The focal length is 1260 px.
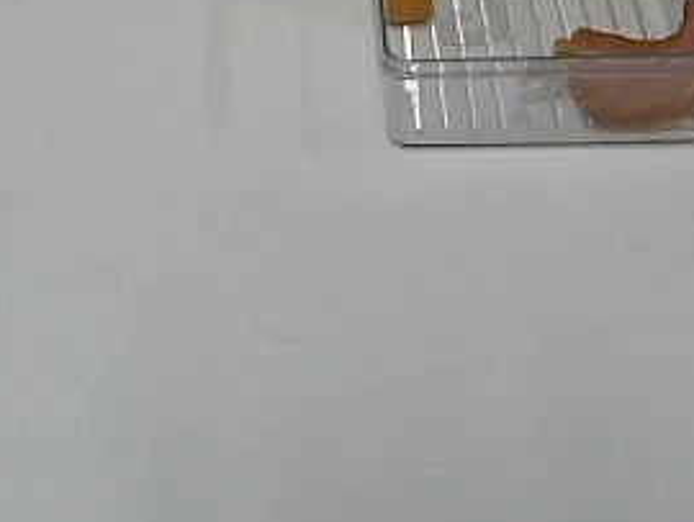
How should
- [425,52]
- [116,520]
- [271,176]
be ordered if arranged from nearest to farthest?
[116,520]
[271,176]
[425,52]

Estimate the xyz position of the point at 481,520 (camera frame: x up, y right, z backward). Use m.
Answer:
(-0.076, 0.040, -0.387)

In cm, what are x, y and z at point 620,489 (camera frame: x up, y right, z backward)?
(-6.8, 8.2, -39.6)

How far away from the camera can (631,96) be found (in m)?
0.466

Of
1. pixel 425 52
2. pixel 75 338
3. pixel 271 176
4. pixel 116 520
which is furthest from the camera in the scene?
pixel 425 52

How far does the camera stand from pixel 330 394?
411mm

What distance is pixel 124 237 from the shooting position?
44.5 cm

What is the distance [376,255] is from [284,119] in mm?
73

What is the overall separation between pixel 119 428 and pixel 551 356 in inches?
5.58

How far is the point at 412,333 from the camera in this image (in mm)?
426

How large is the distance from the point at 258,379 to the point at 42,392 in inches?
2.71

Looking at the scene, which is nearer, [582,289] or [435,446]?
[435,446]

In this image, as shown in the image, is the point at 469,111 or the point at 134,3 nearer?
the point at 469,111

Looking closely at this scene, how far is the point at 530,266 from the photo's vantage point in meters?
0.446

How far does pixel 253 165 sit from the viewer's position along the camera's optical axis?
0.468 meters

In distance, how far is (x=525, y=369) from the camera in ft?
1.379

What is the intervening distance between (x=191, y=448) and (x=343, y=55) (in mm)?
183

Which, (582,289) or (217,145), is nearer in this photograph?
(582,289)

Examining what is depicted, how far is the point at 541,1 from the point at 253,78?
0.128 metres

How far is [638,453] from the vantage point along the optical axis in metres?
0.403

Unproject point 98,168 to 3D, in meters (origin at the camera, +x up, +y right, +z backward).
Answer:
(0.034, -0.092, -0.464)

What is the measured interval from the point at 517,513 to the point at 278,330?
96 mm

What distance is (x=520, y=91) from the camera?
0.465 m
